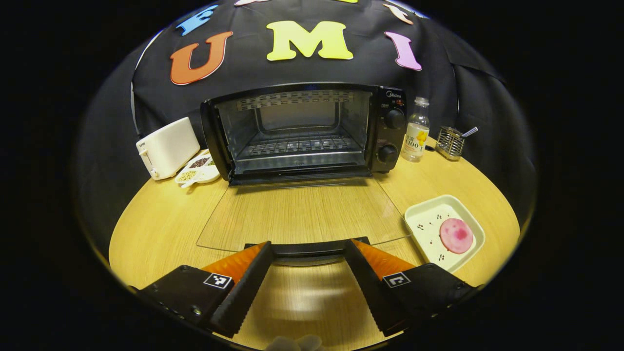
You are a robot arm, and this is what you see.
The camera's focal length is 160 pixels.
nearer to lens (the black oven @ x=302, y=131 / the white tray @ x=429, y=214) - The white tray
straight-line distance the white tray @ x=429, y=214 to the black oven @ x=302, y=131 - 14.5 in
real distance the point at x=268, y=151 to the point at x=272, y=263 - 9.2 in
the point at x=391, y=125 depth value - 8.2 in
